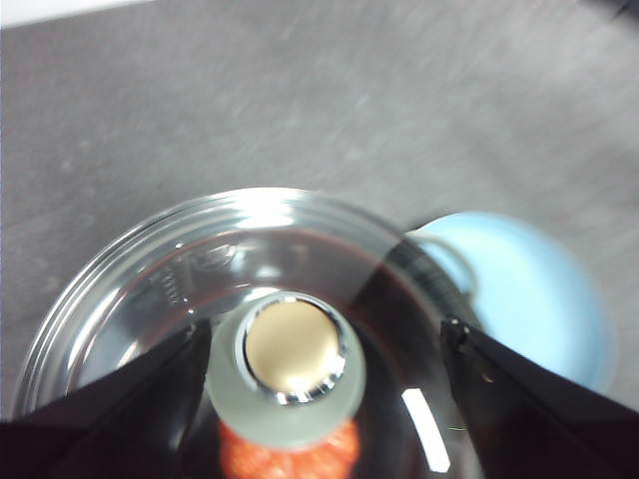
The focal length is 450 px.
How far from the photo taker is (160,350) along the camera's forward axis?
107 mm

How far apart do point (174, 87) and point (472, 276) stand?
0.38 m

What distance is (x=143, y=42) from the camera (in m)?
0.55

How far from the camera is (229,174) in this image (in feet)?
1.52

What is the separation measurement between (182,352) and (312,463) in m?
0.17

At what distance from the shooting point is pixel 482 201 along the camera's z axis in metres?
0.50

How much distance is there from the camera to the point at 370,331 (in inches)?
12.24

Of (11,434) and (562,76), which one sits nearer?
(11,434)

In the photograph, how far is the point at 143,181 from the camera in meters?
0.44

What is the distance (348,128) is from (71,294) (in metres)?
0.37

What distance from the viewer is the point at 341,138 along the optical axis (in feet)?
1.70

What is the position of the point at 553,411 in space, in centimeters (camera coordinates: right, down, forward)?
(4.0, 3.0, 8.1)

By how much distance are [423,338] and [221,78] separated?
401mm

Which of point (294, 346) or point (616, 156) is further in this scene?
point (616, 156)

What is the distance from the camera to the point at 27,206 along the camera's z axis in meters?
0.41

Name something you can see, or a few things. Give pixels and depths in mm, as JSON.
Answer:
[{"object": "lid", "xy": [190, 280], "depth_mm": 269}, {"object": "pale green knob", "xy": [289, 364], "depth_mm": 181}]

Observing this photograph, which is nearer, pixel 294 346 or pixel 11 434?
pixel 11 434

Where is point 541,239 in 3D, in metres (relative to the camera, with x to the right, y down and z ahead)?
(0.217, 0.000, 0.461)
